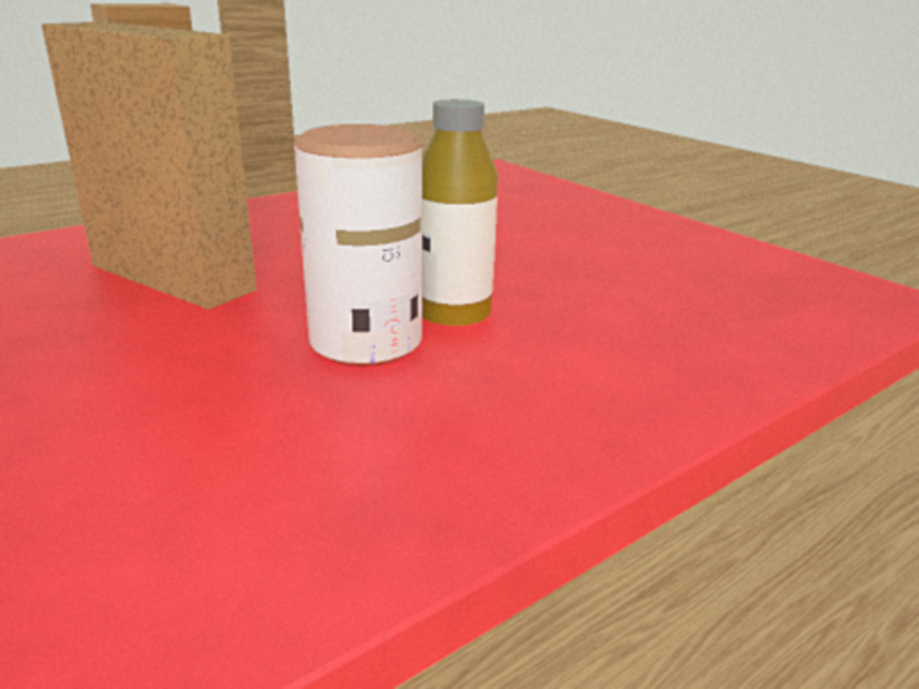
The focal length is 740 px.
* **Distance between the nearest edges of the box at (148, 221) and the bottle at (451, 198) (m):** 0.112
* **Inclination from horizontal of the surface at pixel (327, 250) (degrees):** 90
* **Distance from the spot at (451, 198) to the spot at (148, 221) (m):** 0.203
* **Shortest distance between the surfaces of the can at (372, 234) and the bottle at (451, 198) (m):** 0.015
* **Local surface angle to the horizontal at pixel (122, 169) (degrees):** 90
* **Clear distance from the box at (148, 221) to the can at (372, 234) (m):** 0.078
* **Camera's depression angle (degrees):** 27
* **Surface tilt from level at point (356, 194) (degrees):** 90
